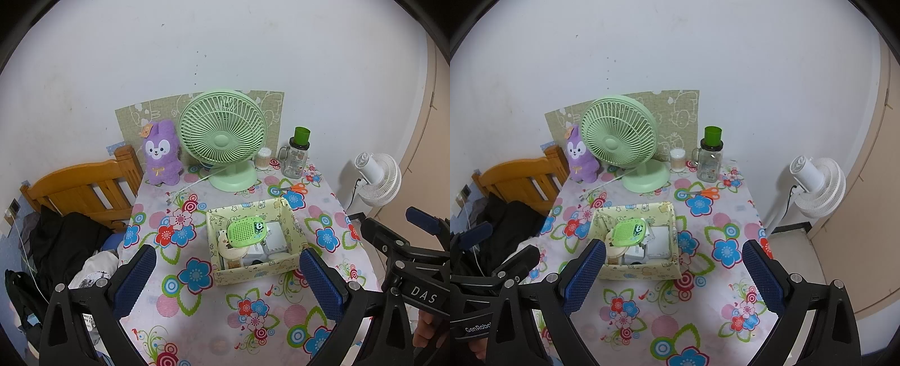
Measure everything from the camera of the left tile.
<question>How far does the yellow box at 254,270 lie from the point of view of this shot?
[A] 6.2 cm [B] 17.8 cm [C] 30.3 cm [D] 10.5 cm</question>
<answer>[C]</answer>
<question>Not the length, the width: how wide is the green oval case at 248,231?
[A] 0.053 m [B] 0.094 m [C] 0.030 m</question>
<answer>[B]</answer>
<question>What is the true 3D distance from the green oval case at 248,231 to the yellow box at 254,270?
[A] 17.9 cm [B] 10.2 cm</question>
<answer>[B]</answer>
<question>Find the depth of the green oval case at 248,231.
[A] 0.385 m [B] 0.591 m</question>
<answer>[A]</answer>
